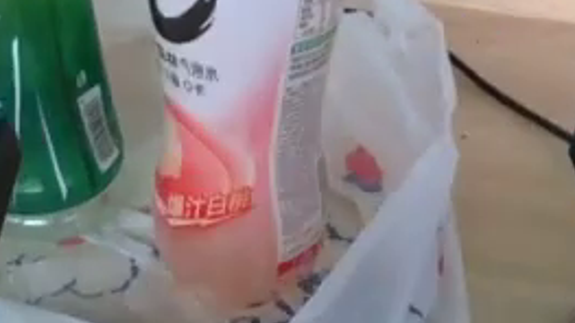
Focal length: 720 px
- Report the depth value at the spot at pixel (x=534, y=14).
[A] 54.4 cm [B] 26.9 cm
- A
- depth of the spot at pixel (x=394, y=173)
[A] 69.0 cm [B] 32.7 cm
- B
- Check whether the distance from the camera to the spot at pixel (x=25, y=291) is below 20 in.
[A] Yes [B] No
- A
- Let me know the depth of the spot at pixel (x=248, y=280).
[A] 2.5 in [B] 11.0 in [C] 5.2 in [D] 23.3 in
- B
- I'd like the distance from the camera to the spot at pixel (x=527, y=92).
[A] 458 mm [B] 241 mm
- A
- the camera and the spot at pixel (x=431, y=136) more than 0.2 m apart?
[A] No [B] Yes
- B
